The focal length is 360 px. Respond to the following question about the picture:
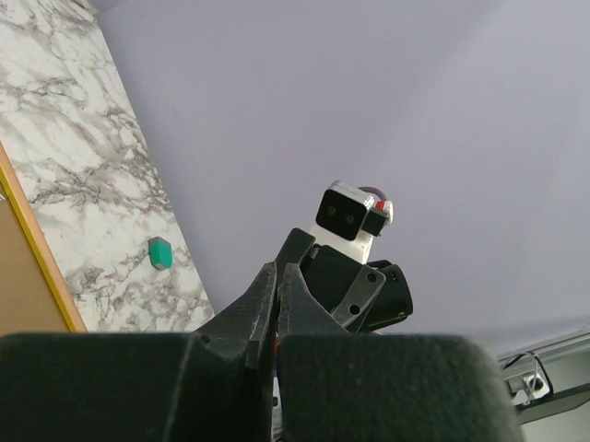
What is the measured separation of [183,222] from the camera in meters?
0.82

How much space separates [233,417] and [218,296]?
80.5 centimetres

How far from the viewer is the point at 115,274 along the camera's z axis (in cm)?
52.6

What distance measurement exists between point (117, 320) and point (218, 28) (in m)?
0.63

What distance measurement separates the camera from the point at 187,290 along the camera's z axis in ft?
2.39

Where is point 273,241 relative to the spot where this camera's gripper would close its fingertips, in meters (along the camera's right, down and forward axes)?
(-0.049, 0.018, 0.664)

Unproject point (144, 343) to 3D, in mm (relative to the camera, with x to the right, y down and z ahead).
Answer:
(-15, 11, 34)

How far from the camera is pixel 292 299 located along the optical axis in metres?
0.10

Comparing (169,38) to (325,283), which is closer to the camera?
(325,283)

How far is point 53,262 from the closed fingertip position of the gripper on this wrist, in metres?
0.36

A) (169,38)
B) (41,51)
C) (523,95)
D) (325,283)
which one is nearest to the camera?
(325,283)

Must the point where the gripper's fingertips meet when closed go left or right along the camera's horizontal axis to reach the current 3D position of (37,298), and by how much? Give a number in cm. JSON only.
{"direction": "left", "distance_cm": 26.6}

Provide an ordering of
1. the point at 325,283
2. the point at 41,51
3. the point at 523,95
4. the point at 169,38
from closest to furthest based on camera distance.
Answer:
the point at 325,283
the point at 41,51
the point at 523,95
the point at 169,38

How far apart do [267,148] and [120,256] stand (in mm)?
382

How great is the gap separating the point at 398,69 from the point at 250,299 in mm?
760

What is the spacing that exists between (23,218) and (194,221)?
43.9cm

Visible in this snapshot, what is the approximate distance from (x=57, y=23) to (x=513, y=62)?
2.781 feet

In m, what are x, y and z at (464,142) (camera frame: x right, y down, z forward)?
(0.345, -0.173, 0.748)

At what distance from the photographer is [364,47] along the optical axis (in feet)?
2.44

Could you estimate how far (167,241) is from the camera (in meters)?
0.67

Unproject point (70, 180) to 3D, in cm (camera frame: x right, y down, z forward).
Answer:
(-31.9, -6.4, 50.2)

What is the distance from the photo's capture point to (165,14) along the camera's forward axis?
2.551ft

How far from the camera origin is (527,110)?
724 mm

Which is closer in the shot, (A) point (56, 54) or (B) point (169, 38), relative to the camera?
(A) point (56, 54)

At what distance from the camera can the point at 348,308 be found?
273mm

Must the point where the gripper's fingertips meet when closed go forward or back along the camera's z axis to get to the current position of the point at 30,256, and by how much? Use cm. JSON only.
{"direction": "forward", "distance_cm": 23.4}

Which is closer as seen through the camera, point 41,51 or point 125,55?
point 41,51
